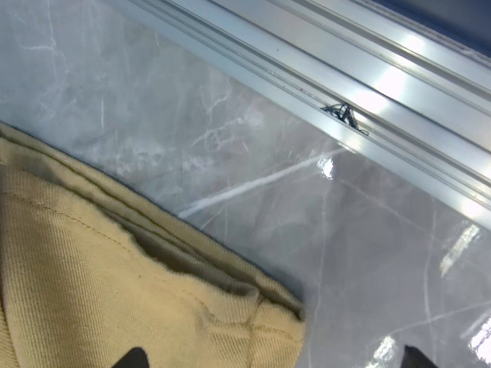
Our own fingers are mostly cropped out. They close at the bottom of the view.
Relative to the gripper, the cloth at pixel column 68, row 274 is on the left.
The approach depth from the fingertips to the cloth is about 0.06 meters.
